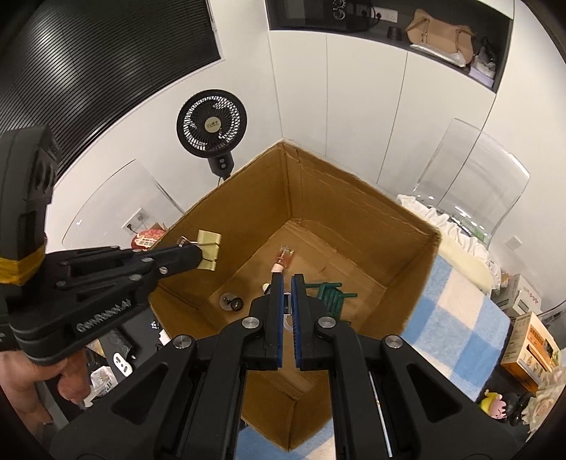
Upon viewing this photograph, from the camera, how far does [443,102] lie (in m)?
0.657

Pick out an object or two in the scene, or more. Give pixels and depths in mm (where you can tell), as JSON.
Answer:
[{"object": "orange carton", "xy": [533, 350]}, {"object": "open cardboard box", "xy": [247, 212], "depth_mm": 363}, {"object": "green toy chair", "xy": [330, 295], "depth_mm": 360}, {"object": "pale yellow binder clip", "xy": [208, 249], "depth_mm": 176}, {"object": "blue checked cloth", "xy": [456, 319], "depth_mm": 326}]

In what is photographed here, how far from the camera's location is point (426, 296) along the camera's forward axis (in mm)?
369

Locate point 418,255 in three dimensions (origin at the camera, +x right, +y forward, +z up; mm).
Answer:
(194, 268, -46)

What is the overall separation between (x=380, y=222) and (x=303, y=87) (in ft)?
4.017

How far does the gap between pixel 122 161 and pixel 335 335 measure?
1218 mm

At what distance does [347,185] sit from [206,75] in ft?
3.644

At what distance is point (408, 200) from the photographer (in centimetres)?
79.3

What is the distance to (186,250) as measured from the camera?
5.99 inches

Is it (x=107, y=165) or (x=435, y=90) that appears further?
(x=107, y=165)

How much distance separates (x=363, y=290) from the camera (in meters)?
0.390

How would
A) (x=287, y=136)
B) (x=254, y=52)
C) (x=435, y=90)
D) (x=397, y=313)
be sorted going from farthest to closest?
(x=287, y=136) → (x=254, y=52) → (x=435, y=90) → (x=397, y=313)

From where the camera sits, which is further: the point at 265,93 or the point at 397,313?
the point at 265,93

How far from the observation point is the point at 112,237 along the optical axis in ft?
3.200

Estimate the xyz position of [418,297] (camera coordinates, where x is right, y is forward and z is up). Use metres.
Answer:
(0.132, 0.176, -0.072)

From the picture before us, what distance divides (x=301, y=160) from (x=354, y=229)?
0.148 meters

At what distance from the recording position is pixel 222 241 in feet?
1.157

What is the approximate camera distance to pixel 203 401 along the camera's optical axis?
0.043 meters
